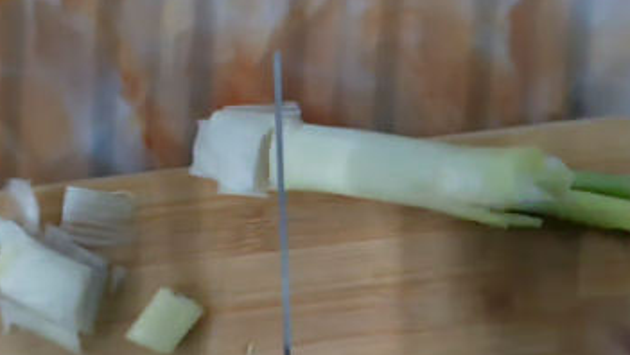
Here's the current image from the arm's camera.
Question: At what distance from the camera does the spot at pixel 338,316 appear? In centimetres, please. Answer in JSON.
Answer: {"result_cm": 33.7}

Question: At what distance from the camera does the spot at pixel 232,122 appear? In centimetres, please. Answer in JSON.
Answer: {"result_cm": 32.4}

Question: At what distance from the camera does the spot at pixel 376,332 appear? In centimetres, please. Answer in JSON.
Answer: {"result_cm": 33.8}

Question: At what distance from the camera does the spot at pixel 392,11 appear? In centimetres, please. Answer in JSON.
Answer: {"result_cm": 34.9}

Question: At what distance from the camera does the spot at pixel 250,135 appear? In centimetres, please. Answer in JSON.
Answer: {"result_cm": 32.2}

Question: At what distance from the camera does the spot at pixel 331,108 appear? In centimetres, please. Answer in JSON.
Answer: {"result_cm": 35.0}

